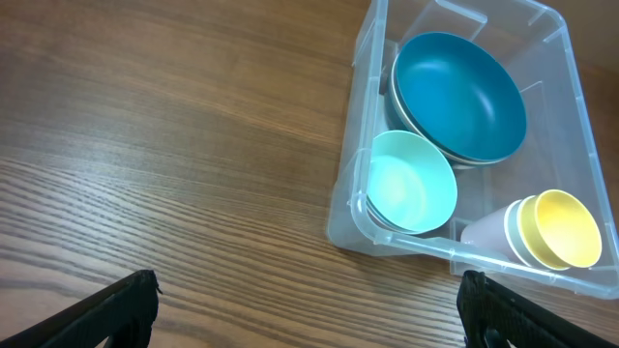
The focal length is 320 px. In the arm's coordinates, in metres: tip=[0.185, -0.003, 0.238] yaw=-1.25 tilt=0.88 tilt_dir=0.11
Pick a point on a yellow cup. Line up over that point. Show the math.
Yellow cup: pixel (562, 237)
Where the gripper would land: (247, 299)
Gap right in the image ≈ 0.284 m
Gap up in the image ≈ 0.056 m
Image right, in the arm's axes = (cos(yaw), sin(yaw)) = (cos(-1.25), sin(-1.25)) = (0.315, -0.949)
Image up, in the arm's axes = (-sin(yaw), cos(yaw)) = (0.949, 0.315)
Move = gap right · image right + gap up · image up = 0.284 · (0.315, -0.949) + 0.056 · (0.949, 0.315) = (0.143, -0.252) m
Target = tip + move = (0.185, -0.003) + (0.143, -0.252) = (0.328, -0.255) m
Length of the move = √(0.143² + (-0.252)²) = 0.290 m
Lined up already (within 0.02 m)? 0.290 ≥ 0.02, so no
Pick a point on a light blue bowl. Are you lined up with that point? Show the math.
Light blue bowl: pixel (411, 185)
Where the gripper would land: (247, 299)
Gap right in the image ≈ 0.190 m
Gap up in the image ≈ 0.136 m
Image right, in the arm's axes = (cos(yaw), sin(yaw)) = (cos(-1.25), sin(-1.25)) = (0.315, -0.949)
Image up, in the arm's axes = (-sin(yaw), cos(yaw)) = (0.949, 0.315)
Move = gap right · image right + gap up · image up = 0.190 · (0.315, -0.949) + 0.136 · (0.949, 0.315) = (0.189, -0.137) m
Target = tip + move = (0.185, -0.003) + (0.189, -0.137) = (0.374, -0.140) m
Length of the move = √(0.189² + (-0.137)²) = 0.233 m
Lined up (within 0.02 m)? 0.233 ≥ 0.02, so no
